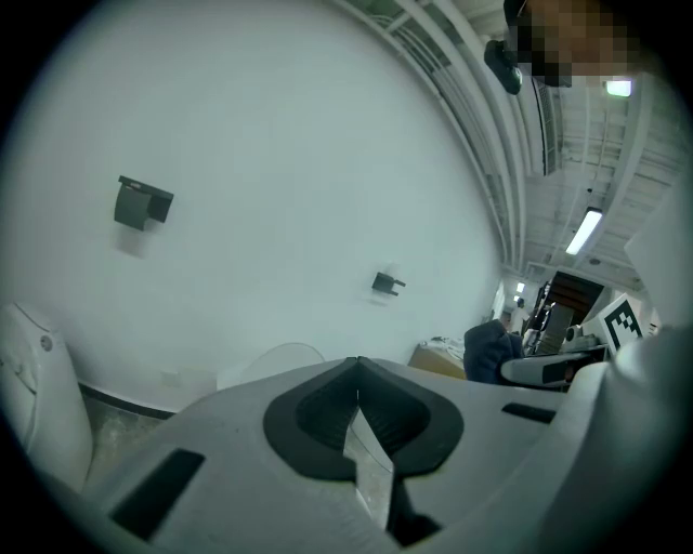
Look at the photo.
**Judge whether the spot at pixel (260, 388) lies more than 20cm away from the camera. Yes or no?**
No

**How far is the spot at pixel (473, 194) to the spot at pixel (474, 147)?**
50.1cm

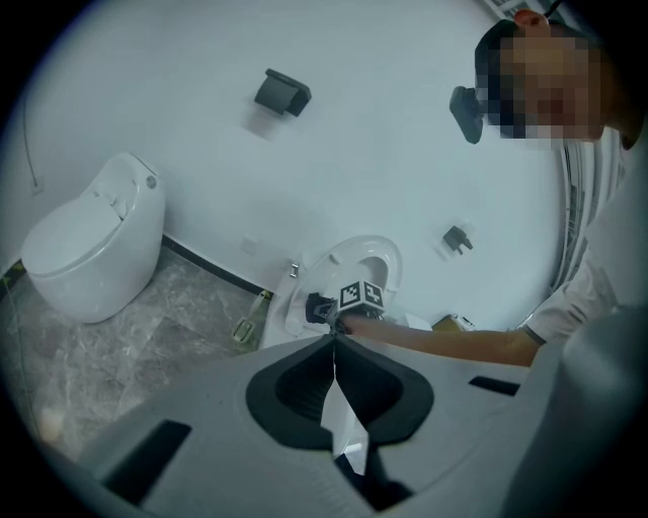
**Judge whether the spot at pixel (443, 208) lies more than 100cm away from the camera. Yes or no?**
No

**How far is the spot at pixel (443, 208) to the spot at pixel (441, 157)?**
27.2cm

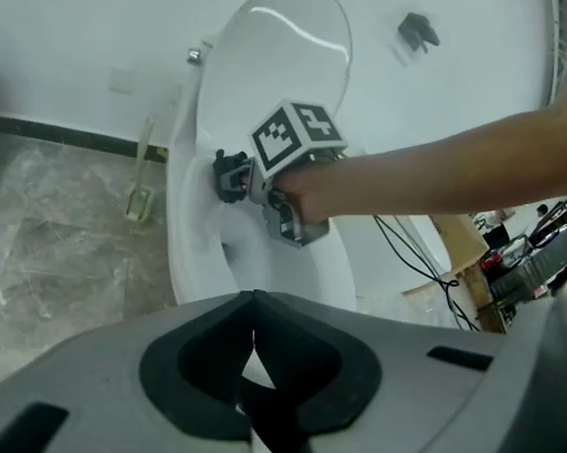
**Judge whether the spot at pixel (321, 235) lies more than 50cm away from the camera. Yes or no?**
No

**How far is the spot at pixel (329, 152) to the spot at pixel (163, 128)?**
75.9cm

